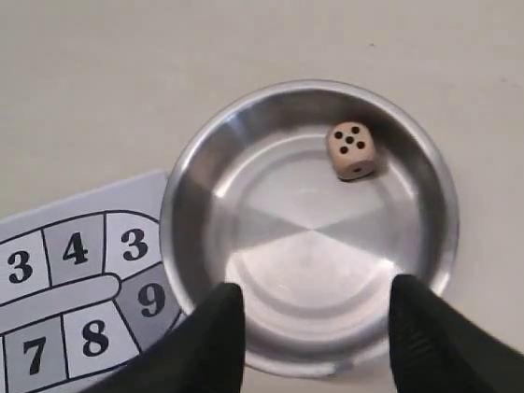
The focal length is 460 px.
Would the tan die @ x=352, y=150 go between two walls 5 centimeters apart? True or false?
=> true
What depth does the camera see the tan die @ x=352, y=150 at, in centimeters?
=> 29.4 centimeters
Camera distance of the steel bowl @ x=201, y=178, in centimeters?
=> 31.0 centimeters
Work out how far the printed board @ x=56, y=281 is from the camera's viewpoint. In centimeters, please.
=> 32.8 centimeters
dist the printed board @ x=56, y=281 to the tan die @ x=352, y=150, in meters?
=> 0.226 meters
